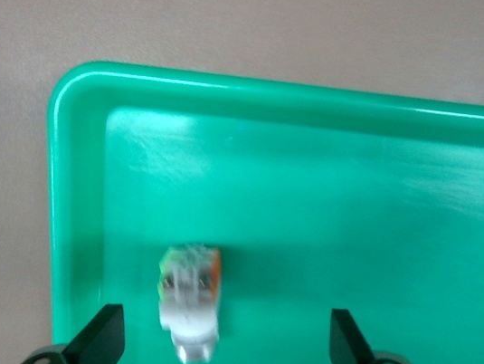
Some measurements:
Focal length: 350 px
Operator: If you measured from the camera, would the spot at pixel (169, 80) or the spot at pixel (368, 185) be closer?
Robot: Should be the spot at pixel (169, 80).
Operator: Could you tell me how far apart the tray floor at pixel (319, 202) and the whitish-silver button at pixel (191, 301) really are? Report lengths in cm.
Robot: About 9 cm.
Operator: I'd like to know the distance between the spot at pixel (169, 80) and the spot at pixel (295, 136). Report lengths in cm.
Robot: That's roughly 8 cm.
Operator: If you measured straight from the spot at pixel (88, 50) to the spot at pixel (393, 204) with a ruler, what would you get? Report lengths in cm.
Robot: Roughly 20 cm in a straight line.
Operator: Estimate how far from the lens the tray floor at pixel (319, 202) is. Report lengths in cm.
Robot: 21 cm.
